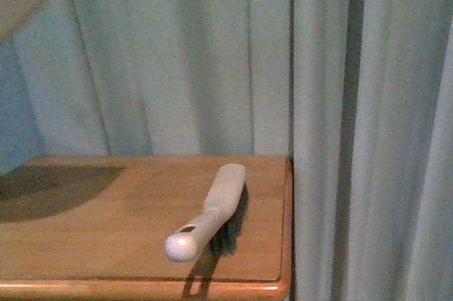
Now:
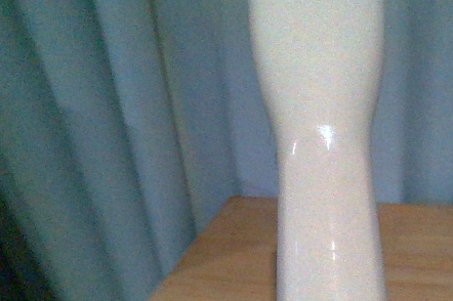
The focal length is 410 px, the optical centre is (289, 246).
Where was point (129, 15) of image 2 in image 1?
out of view
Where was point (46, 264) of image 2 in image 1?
hidden
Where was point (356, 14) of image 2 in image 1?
out of view
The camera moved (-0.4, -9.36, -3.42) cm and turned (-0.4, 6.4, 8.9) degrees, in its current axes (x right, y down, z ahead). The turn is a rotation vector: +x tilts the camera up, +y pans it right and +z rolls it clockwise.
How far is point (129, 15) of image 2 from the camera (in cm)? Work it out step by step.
Same point in image 1: out of view, so can't triangulate
Depth by eye: about 57.0 cm
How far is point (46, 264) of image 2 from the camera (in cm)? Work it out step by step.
Same point in image 1: hidden, so can't triangulate
Depth by eye: about 85.5 cm
